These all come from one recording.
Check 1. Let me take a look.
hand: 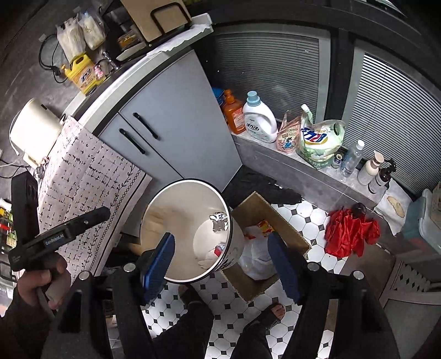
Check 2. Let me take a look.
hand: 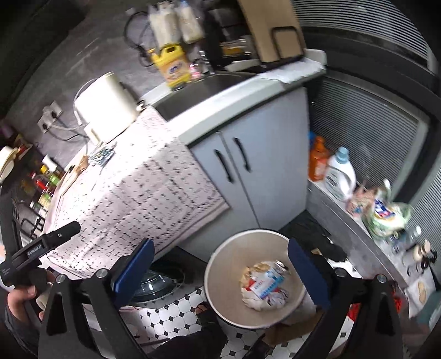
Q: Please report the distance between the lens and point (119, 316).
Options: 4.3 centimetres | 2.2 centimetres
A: 4.3 centimetres
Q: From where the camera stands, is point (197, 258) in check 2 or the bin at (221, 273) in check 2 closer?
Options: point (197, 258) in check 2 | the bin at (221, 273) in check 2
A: the bin at (221, 273) in check 2
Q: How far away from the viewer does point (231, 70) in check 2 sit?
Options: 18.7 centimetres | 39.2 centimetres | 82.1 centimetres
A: 39.2 centimetres
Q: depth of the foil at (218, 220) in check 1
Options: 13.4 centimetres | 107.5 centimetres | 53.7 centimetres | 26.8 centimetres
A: 53.7 centimetres
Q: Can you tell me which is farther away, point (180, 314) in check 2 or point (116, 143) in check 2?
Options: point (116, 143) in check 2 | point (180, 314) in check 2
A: point (180, 314) in check 2
